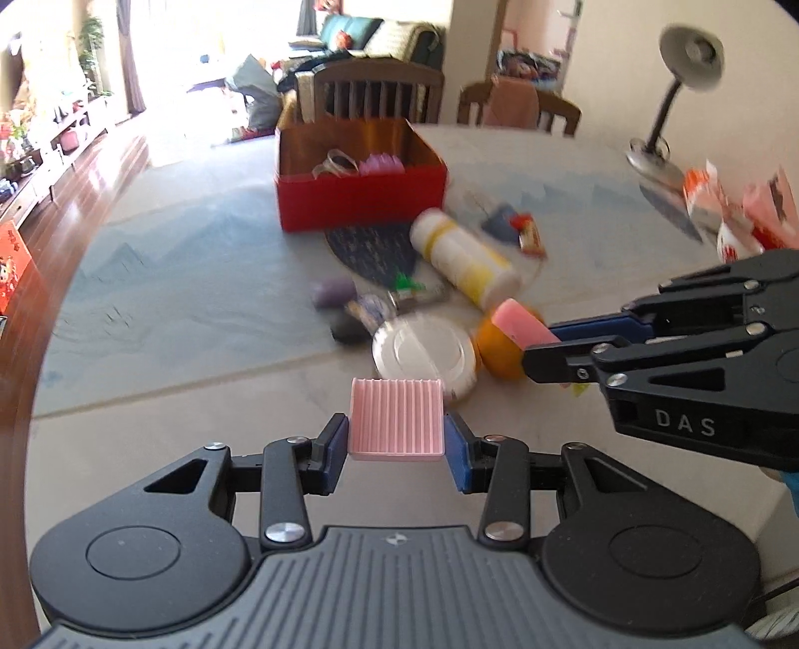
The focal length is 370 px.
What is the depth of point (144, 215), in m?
0.397
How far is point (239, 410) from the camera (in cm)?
24.4
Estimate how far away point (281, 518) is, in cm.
6.2
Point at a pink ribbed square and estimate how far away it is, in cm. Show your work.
Pixel: (397, 422)
Endpoints: (396, 460), (397, 379)
Apparent size = √((397 − 396)² + (460 − 379)²) = 81 px
Actual size ≈ 3.6 cm
Depth = focal length × actual size / apparent size = 370 × 3.6 / 81 = 16.4 cm
